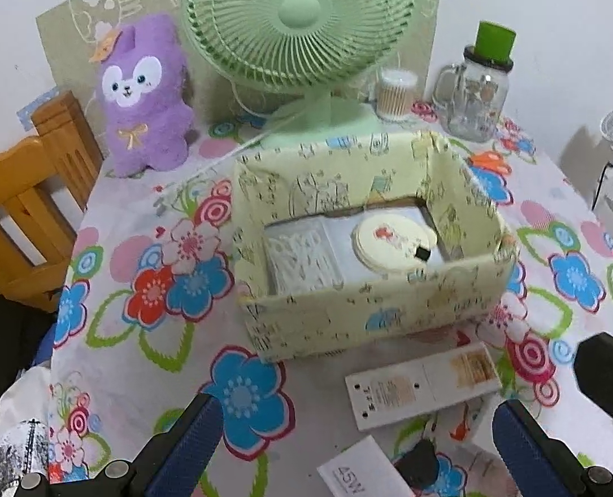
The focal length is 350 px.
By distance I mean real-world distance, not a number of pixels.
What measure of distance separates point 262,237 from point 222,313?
0.08 metres

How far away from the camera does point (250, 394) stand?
257 mm

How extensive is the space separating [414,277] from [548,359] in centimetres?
18.3

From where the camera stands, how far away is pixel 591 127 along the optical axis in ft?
2.06

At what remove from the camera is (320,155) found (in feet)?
0.99

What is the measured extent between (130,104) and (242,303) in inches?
13.70

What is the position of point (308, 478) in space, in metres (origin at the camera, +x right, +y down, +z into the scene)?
(-0.004, 0.166, 0.213)

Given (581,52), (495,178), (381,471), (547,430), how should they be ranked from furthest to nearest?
(581,52)
(495,178)
(547,430)
(381,471)

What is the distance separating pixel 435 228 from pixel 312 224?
12.9 cm

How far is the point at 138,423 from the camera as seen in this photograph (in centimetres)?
24.5

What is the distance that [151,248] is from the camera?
367 millimetres

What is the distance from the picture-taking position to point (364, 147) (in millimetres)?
303

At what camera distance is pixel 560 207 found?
0.38 m

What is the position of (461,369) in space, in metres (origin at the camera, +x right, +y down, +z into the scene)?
(0.119, 0.093, 0.238)

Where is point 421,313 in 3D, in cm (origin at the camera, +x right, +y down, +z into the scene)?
(8.6, 4.8, 24.5)

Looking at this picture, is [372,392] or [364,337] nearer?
[372,392]

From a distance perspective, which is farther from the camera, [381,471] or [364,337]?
[364,337]

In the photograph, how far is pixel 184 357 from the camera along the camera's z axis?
281 millimetres

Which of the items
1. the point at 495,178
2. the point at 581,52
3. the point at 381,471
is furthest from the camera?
the point at 581,52

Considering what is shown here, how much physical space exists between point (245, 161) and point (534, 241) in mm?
326

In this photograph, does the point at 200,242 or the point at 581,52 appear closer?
the point at 200,242

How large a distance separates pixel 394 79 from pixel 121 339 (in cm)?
47.7

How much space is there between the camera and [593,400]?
0.06 metres
